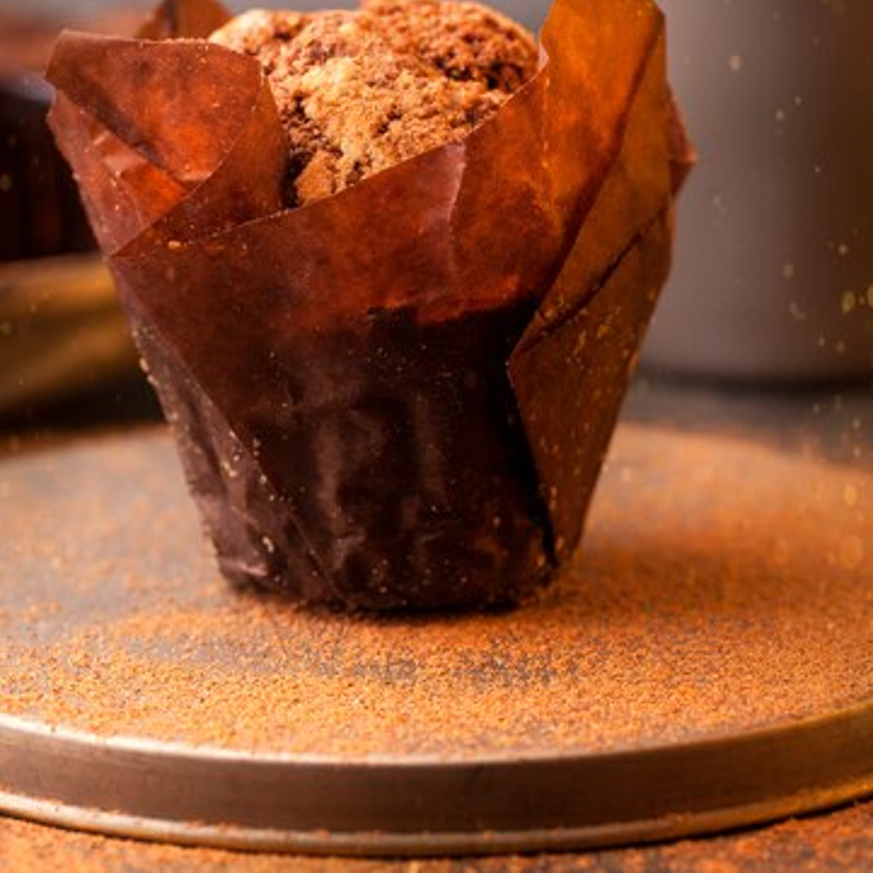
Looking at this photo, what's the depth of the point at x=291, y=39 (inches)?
17.1 in
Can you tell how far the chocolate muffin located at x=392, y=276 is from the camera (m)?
0.400 m
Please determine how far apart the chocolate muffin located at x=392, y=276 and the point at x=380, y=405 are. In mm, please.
20 mm
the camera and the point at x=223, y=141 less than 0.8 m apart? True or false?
True
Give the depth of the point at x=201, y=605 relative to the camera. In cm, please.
42.8 cm
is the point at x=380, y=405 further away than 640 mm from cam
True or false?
False
